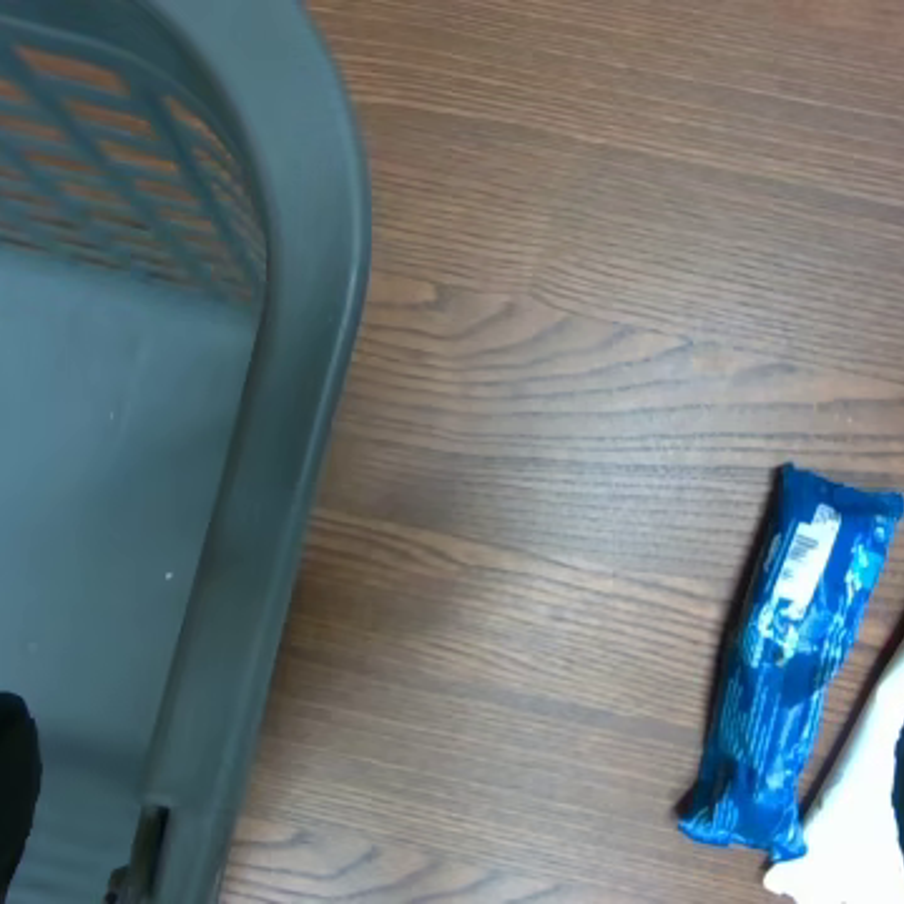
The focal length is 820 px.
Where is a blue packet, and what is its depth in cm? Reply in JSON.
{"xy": [834, 523], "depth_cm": 38.5}
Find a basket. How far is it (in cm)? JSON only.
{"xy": [8, 202], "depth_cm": 32.6}
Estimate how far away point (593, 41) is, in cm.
41.7
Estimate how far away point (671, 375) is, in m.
0.415
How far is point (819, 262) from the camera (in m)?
0.415
